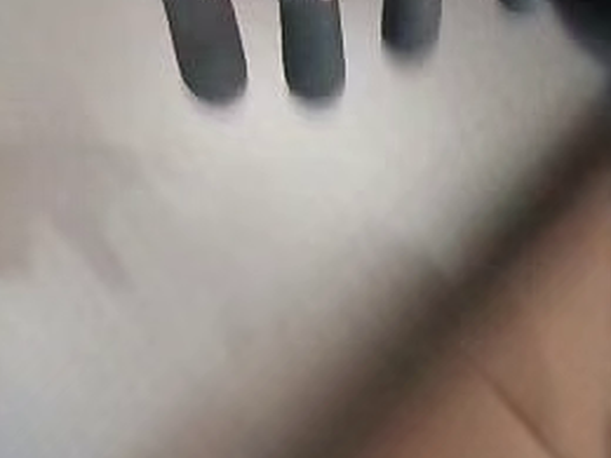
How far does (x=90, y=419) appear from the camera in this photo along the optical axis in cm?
61.4

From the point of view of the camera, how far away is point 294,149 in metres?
0.67

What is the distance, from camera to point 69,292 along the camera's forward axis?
0.61 m

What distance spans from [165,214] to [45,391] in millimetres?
170

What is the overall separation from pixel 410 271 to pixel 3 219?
0.36 m

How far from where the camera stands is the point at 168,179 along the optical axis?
635mm

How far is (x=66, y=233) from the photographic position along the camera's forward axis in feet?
2.00

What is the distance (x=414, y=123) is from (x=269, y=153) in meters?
0.15

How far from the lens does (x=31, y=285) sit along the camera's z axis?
0.60 meters

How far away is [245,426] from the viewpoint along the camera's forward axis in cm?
65.0

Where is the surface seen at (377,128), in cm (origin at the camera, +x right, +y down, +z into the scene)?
(6.9, -9.7, 69.3)

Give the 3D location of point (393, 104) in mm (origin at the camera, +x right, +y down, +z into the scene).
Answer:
(85, -120, 698)

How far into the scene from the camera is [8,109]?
600 millimetres

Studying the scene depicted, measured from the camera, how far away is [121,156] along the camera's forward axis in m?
0.62

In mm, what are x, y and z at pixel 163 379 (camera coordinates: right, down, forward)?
(-120, 127, 633)
